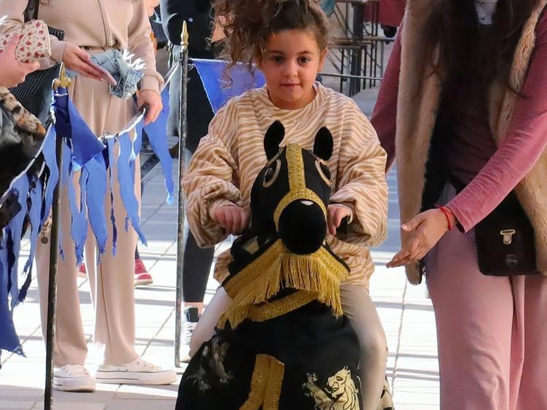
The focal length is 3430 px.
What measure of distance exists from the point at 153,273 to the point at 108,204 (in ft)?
16.0

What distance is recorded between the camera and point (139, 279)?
1709 centimetres

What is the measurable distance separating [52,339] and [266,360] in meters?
1.51

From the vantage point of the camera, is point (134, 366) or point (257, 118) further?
point (134, 366)

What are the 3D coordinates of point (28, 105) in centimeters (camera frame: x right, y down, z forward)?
(-73, -29, 1020)

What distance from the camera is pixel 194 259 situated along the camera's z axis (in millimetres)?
14856

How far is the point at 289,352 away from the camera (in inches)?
313

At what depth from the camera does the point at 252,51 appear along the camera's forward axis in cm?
839

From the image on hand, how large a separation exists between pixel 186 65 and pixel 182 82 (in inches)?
3.4

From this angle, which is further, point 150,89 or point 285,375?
point 150,89

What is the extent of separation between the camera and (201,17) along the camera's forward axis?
589 inches

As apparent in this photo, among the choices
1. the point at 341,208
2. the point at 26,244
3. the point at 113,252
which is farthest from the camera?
the point at 26,244

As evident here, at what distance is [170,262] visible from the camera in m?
18.7

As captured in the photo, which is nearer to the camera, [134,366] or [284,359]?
[284,359]

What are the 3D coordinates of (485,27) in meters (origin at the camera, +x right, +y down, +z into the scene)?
(0.52, -0.43, 8.36)

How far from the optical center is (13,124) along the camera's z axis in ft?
29.0

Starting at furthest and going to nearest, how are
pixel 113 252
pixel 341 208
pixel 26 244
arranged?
1. pixel 26 244
2. pixel 113 252
3. pixel 341 208

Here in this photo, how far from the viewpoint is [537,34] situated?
823 cm

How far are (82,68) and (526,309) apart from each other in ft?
8.64

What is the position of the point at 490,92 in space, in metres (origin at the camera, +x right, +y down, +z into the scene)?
(0.53, -0.27, 8.31)

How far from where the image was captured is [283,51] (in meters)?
8.24

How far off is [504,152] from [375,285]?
9.77m

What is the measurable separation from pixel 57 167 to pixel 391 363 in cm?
487
